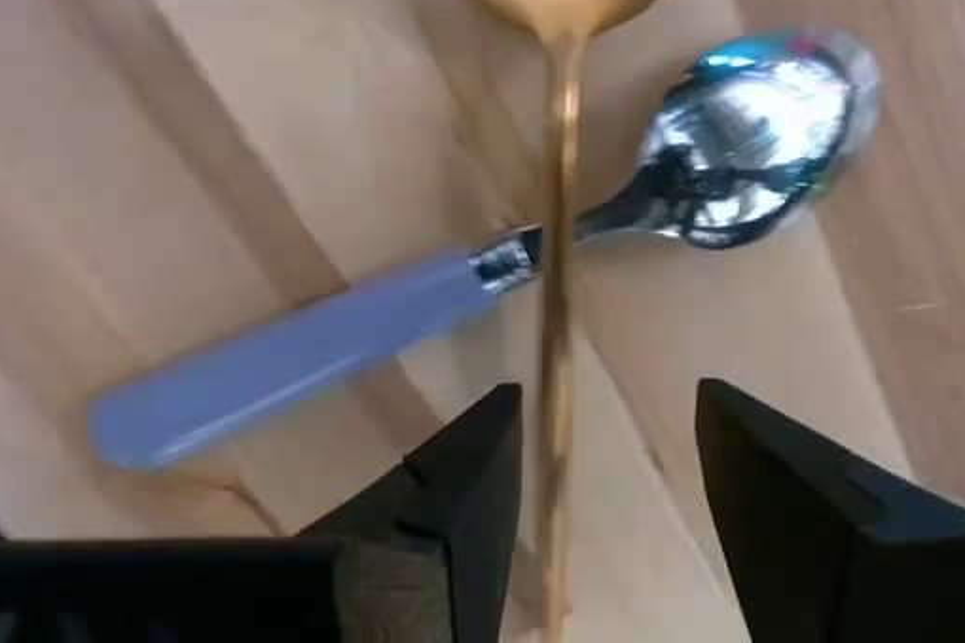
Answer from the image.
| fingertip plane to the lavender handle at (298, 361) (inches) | 0.3 |
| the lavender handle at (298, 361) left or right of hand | left |
